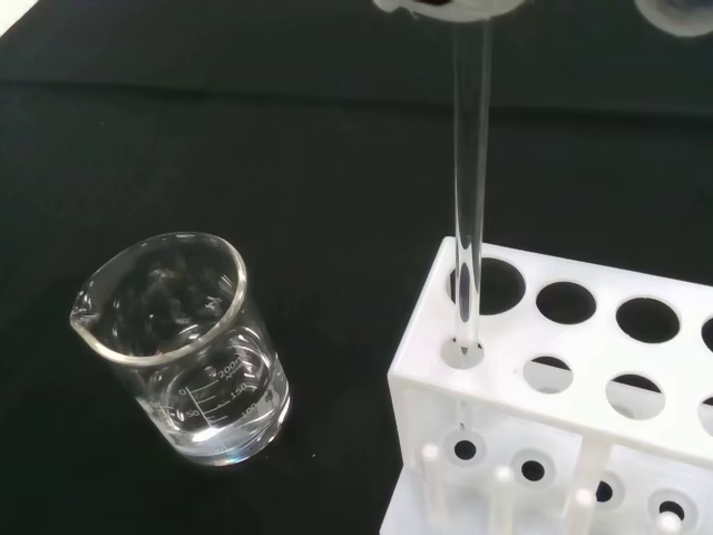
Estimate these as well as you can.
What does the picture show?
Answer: A glass beaker with clear liquid sits on a black surface beside a white rack, with a thin clear glass tube or rod upright at one of the rack's holes.
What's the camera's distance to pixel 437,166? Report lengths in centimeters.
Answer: 43.8
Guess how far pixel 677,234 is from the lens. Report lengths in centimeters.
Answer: 37.6
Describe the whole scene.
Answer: A clear glass beaker with white markings and some clear liquid stands on a black surface at the left. To its right is a white rack with round holes and pegs. A thin clear glass tube or rod stands upright at one of the rack's front holes, its top meeting a pale object at the photo's upper edge.
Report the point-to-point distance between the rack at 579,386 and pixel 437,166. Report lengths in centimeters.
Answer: 23.1
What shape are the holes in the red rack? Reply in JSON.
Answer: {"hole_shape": "round", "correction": "The rack is white, not red."}
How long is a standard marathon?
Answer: A standard marathon is about 42.2 kilometres long.
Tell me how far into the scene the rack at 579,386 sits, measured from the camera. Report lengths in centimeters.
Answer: 23.3
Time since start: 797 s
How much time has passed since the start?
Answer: 797 seconds have passed since the start.
